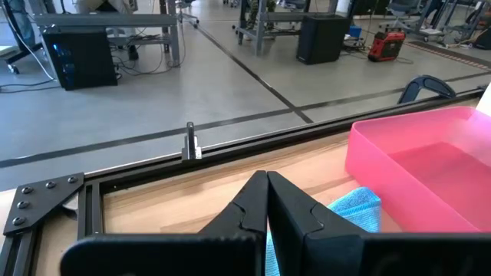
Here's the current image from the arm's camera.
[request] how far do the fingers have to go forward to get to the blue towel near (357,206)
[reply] Still 5.4 in.
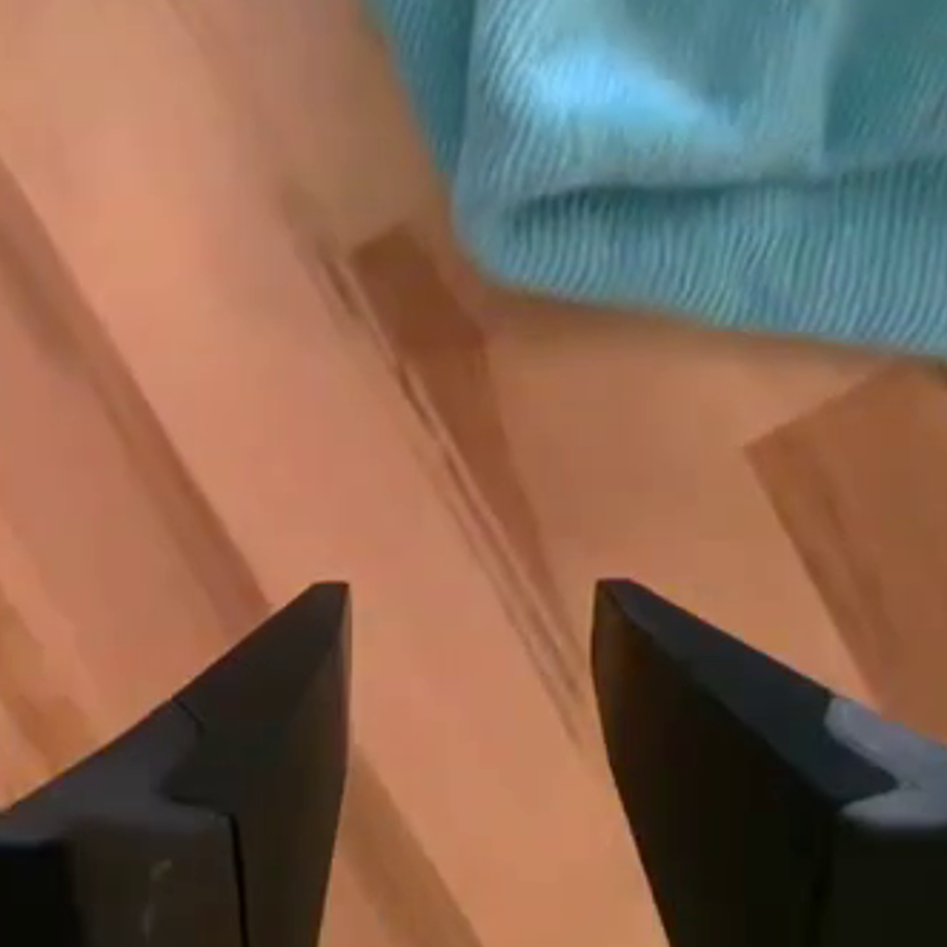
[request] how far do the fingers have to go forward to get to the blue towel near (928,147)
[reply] Still 2.5 in.
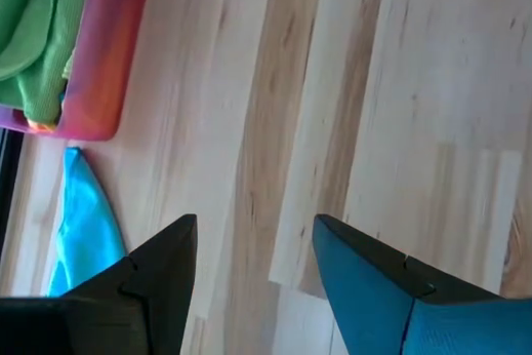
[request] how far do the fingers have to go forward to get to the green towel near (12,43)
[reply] Still 9.2 in.
